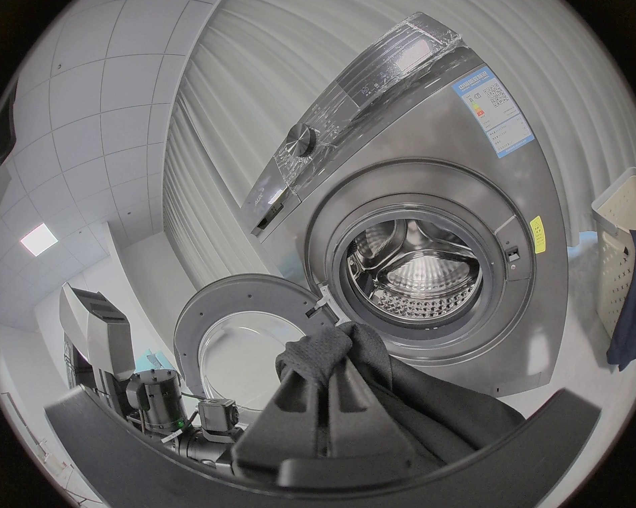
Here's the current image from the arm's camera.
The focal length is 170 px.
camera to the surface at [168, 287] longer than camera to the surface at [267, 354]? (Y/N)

Y

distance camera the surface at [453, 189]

Around 0.197 m.

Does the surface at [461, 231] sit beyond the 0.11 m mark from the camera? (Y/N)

Y

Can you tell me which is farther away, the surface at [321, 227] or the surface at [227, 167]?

That's the surface at [227, 167].

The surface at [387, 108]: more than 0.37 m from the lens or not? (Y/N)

N

